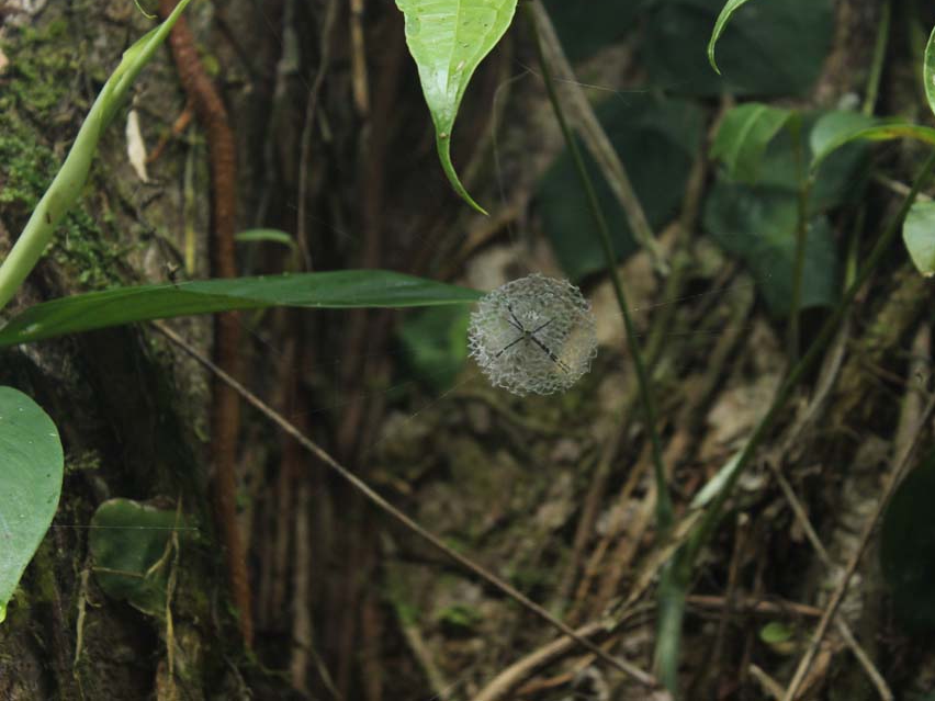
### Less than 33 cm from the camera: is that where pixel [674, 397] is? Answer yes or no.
No.

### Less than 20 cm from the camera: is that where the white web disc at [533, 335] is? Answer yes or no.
No.

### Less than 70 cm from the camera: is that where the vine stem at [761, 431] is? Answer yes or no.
Yes.

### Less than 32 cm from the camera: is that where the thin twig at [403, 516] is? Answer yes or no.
No.

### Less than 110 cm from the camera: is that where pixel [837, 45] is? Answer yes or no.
Yes.

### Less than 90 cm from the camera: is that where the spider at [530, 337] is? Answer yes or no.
Yes.

